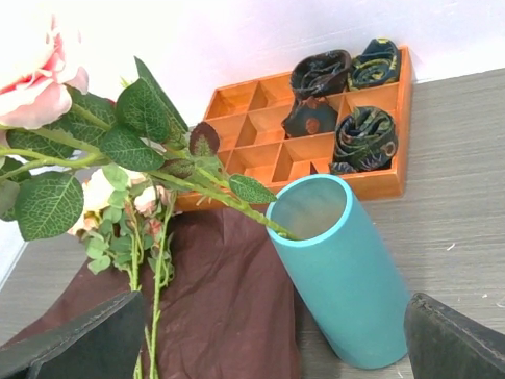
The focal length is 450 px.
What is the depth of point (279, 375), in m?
0.46
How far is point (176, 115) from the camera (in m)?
0.25
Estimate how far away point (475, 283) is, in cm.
48.2
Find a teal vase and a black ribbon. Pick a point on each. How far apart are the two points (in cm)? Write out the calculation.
Teal vase: pixel (348, 279), depth ≈ 34.9 cm
Black ribbon: pixel (367, 139), depth ≈ 55.6 cm
Difference in the image plane ≈ 16.8 cm
Depth difference = 55.6 − 34.9 = 20.7 cm
Straight-line distance = √(difference in the image plane² + depth difference²) = √(16.8² + 20.7²) = 26.7 cm
